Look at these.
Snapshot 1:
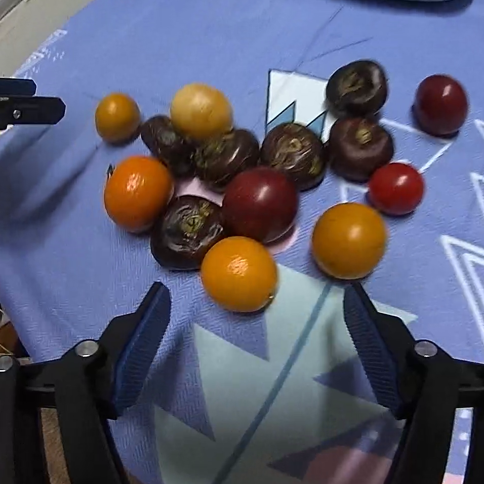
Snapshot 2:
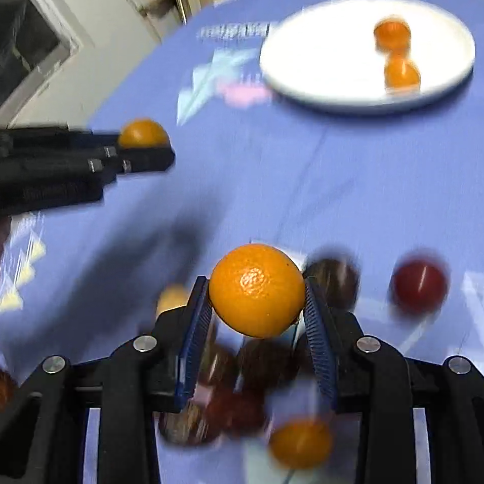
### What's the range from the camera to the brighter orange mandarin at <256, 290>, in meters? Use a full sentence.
The distance between the lens and the brighter orange mandarin at <256, 290> is 0.103 m.

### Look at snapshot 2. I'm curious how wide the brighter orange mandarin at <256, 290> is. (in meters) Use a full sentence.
The brighter orange mandarin at <256, 290> is approximately 0.035 m in width.

